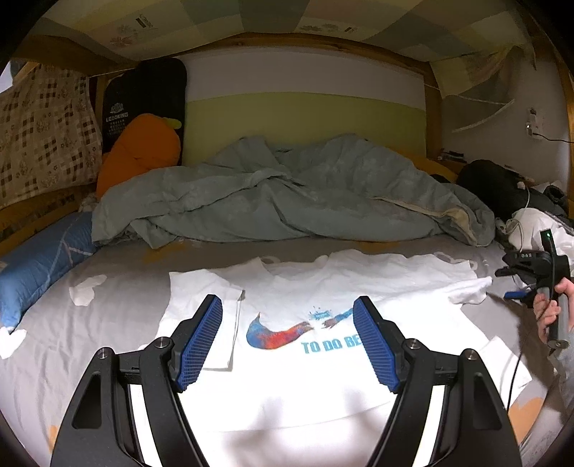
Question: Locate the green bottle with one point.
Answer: I can't see the green bottle here.

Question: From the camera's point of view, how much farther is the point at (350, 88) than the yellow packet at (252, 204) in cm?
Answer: I can't answer that: there isn't a yellow packet in the photo.

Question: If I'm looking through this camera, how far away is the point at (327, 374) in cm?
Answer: Close to 22.8 centimetres.

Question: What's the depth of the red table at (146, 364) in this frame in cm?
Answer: I don't see any red table in this image.

